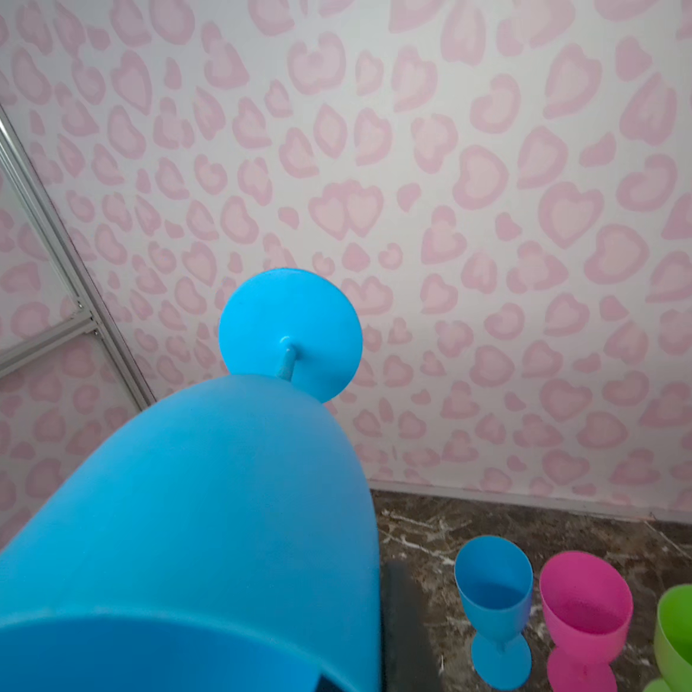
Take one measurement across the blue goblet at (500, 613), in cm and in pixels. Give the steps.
True span ≈ 6.4 cm
Edge pixels: (465, 613), (529, 613)
Span in the image = 529 - 465 = 64 px
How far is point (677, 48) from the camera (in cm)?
39.9
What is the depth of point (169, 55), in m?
0.567
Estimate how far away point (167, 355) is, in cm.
86.2
